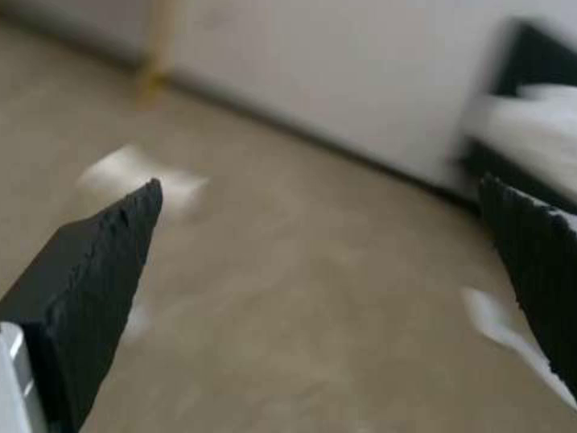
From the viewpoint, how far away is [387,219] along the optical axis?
139.6 cm

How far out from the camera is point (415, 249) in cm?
130.7

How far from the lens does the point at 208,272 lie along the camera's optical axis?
0.806 meters

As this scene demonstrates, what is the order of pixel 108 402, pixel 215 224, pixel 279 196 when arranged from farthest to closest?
pixel 279 196 > pixel 215 224 > pixel 108 402

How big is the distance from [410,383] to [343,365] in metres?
0.154

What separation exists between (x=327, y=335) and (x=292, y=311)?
8.1cm

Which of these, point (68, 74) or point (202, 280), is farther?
point (68, 74)

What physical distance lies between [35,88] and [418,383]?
111.2 cm

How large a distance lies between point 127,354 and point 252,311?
0.251 m

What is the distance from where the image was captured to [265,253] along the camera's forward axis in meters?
0.942

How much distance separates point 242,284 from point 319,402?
0.802 feet

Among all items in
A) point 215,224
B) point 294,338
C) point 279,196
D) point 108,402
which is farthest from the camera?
point 279,196

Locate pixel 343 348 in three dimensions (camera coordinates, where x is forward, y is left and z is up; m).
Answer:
(0.800, -0.110, -0.200)

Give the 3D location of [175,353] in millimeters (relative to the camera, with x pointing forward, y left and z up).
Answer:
(628, 178, -162)

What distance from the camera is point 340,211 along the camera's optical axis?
4.247ft

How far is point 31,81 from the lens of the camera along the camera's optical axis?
107.8cm

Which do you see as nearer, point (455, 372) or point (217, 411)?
point (217, 411)

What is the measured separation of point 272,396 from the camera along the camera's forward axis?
0.645m

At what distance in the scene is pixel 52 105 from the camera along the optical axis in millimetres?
1031

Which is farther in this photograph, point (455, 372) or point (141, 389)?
point (455, 372)

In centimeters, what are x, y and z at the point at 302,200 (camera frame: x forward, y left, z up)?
(123.2, -4.5, 3.8)

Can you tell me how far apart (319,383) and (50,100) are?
89.9 centimetres

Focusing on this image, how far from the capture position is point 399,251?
49.07 inches
